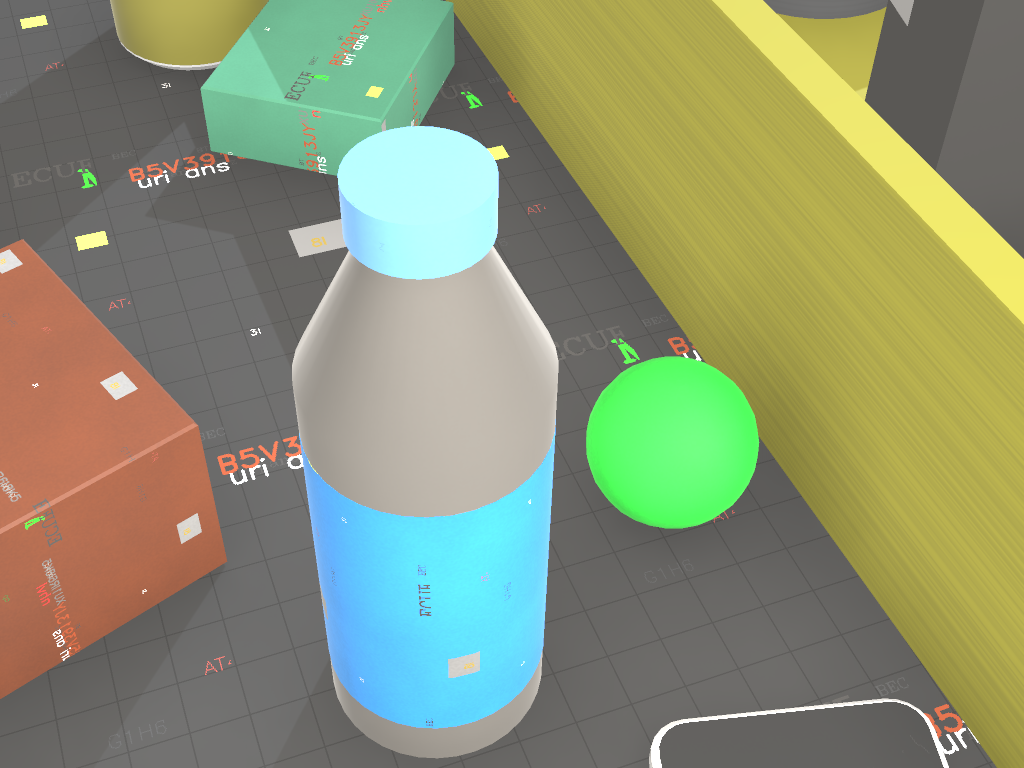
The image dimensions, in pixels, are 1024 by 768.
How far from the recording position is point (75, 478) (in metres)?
0.349

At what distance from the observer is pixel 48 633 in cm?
37.0

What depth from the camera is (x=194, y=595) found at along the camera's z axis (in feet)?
1.304

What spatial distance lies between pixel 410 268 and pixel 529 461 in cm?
5.6

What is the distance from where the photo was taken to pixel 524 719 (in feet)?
1.219

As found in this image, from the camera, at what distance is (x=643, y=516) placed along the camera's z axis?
15.62 inches

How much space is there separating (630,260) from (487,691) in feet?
0.656

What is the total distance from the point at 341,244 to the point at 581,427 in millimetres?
120

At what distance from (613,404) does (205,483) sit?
113mm

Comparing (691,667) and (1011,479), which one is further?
(691,667)

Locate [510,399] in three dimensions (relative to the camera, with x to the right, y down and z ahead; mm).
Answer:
(0, 3, 283)

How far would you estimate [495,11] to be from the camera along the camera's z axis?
562mm

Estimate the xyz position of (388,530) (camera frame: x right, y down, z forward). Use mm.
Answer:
(-26, 31, 297)

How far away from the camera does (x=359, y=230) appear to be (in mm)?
260

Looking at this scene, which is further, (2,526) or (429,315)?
(2,526)

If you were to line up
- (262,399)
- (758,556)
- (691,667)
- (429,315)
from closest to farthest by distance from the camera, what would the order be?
(429,315) < (691,667) < (758,556) < (262,399)

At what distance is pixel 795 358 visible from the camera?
406 mm
